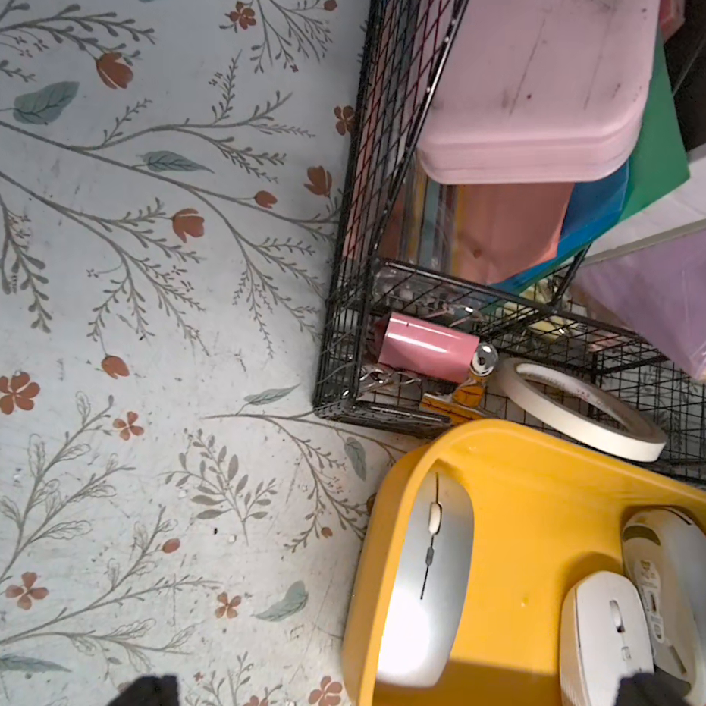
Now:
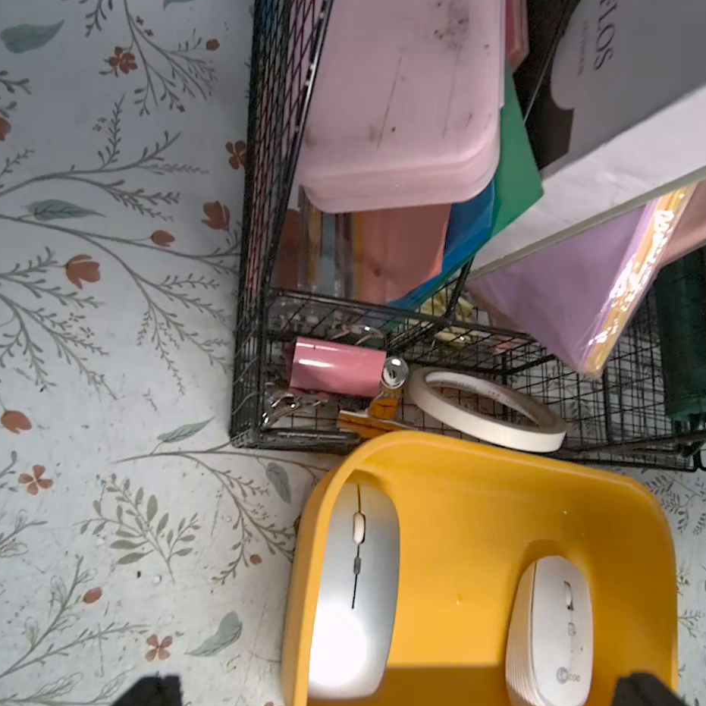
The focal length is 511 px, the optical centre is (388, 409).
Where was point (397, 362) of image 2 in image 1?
[488, 349]
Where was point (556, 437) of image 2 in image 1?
[654, 447]
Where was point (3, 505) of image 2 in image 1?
[97, 447]
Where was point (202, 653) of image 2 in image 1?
[268, 617]
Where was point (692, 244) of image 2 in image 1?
out of view
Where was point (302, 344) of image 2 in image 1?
[395, 320]
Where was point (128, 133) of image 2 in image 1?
[242, 90]
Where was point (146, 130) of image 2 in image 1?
[259, 88]
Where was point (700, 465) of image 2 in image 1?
out of view
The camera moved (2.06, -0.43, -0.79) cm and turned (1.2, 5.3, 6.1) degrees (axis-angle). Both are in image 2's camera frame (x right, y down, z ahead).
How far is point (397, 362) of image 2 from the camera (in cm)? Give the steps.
Match in image 1: (488, 349)
Lens distortion: small
With the camera's turn undone = (488, 349) rotated by (-1.2, -5.3, -6.1) degrees = (433, 353)
Parallax in x = 433 - 397 = 36 px
Pixels from centre = 433 - 388 = 45 px
Depth = (focal length · move right - pixels from centre · move ahead) / parallax = (511 · 2.06 - 45 · (-0.79)) / 36 = (1052.66 - (-35.55)) / 36 = 1088.21 / 36 = 30.2 cm
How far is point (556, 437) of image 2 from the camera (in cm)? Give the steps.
Match in image 1: (654, 447)
Lens distortion: small
With the camera's turn undone = (654, 447) rotated by (-1.2, -5.3, -6.1) degrees = (600, 431)
Parallax in x = 600 - 556 = 44 px
Pixels from centre = 600 - 388 = 212 px
Depth = (focal length · move right - pixels from centre · move ahead) / parallax = (511 · 2.06 - 212 · (-0.79)) / 44 = (1052.66 - (-167.48)) / 44 = 1220.14 / 44 = 27.7 cm
